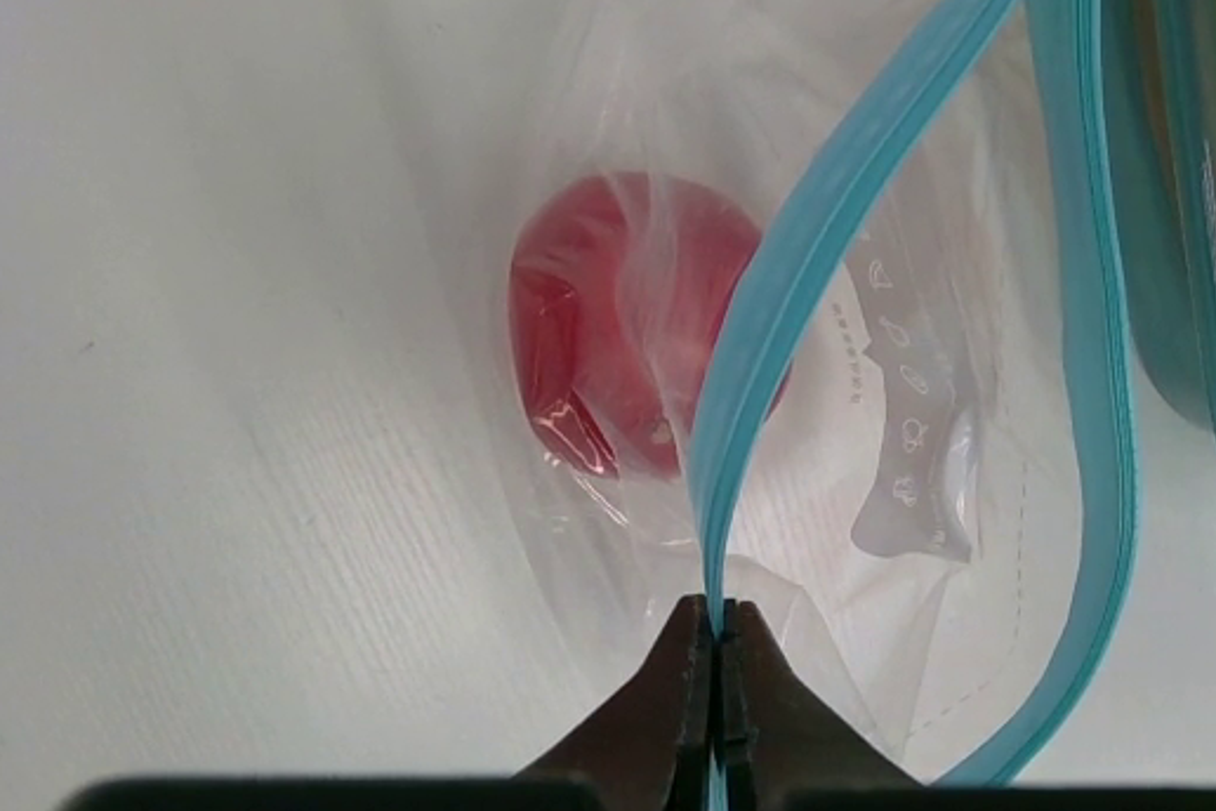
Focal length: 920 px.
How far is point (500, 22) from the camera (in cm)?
25.4
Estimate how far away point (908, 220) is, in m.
0.287
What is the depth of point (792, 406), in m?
0.294
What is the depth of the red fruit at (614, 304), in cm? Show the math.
True size ≈ 8.8 cm
Opposite edges: (561, 459), (660, 176)
Apparent size = √((660 − 561)² + (459 − 176)²) = 300 px
Depth = focal length × true size ÷ apparent size = 920 × 8.8 ÷ 300 = 27.0 cm
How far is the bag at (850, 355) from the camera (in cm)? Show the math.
True size ≈ 20.9 cm
Opposite edges: (474, 355), (1122, 355)
Apparent size = 1122 − 474 = 648 px
Depth = focal length × true size ÷ apparent size = 920 × 20.9 ÷ 648 = 29.7 cm
